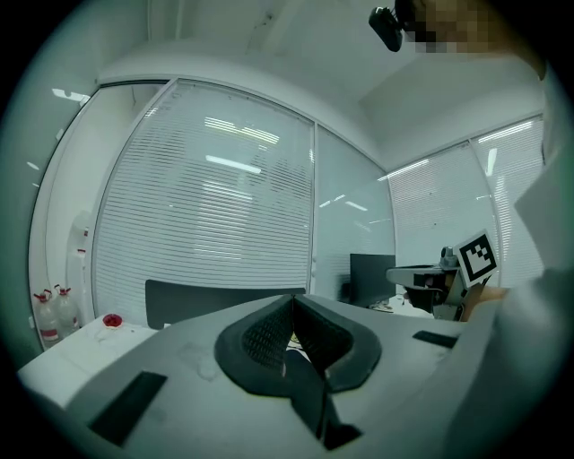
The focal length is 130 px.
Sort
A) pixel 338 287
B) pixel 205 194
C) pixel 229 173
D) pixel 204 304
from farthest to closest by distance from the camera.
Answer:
pixel 338 287, pixel 229 173, pixel 205 194, pixel 204 304

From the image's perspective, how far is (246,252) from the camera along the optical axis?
644 mm

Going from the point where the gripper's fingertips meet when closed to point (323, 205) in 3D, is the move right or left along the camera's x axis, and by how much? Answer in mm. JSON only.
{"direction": "right", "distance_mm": 230}

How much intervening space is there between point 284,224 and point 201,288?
522mm

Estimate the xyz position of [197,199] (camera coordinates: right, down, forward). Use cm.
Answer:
(-43.1, -14.3, 56.6)

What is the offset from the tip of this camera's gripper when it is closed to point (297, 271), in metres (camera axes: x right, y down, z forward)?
(0.042, 0.188, 0.650)

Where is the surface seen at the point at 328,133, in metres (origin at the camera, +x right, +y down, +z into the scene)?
(0.374, -0.905, 1.087)

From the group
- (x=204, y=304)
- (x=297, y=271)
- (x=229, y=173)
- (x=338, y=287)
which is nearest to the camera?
(x=204, y=304)

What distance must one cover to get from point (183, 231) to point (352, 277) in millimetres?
924

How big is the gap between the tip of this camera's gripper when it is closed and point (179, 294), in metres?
0.61

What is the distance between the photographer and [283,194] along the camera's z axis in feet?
2.58

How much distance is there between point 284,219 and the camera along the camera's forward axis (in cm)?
76.8

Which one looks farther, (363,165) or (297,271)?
(363,165)

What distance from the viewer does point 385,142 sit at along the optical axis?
1.55 meters

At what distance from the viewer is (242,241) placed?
64.4 cm

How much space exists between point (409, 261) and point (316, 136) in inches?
64.59

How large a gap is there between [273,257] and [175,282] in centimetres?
48.5

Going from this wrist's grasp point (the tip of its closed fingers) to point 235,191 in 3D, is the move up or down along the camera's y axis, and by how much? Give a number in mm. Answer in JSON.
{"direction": "up", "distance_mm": 250}

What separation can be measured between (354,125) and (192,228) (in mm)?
2024

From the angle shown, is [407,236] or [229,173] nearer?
[229,173]

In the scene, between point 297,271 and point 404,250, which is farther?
point 404,250

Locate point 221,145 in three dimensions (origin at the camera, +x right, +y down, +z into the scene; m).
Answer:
(-0.374, -0.471, 0.645)

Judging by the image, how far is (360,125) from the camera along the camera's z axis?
1469mm

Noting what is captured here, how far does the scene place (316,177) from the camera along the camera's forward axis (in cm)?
90.5

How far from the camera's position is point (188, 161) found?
0.56 meters

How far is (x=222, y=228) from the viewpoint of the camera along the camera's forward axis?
1.993 feet

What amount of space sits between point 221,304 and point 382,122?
2899 mm
